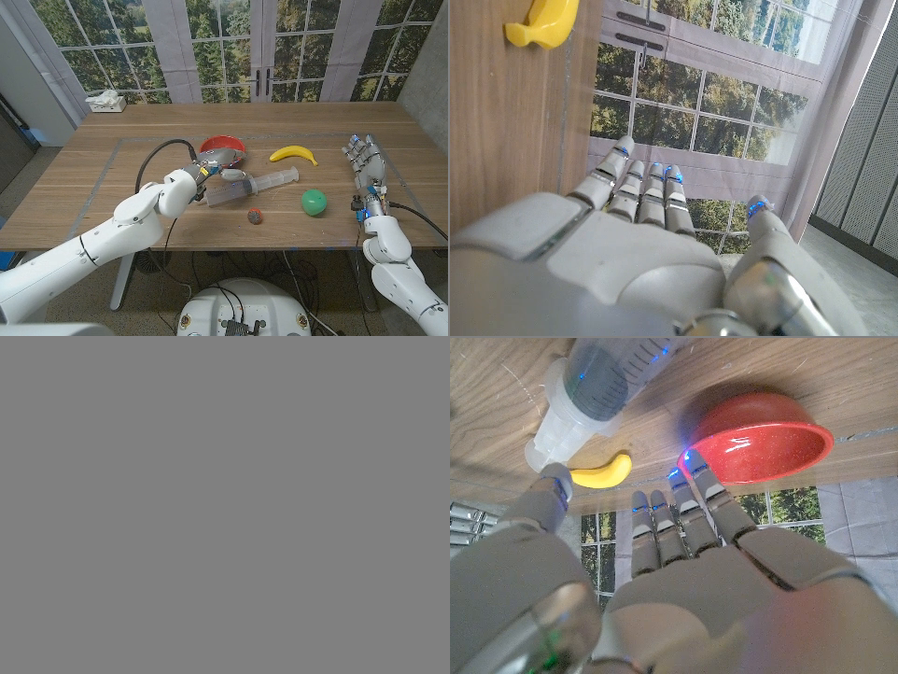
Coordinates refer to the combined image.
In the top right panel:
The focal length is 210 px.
The toy banana at (544,23) is at a depth of 20 cm.
The spot at pixel (772,130) is at a depth of 72 cm.
The spot at pixel (754,179) is at a depth of 75 cm.
The spot at pixel (515,151) is at a depth of 22 cm.
The spot at pixel (666,86) is at a depth of 62 cm.
The spot at pixel (594,126) is at a depth of 61 cm.
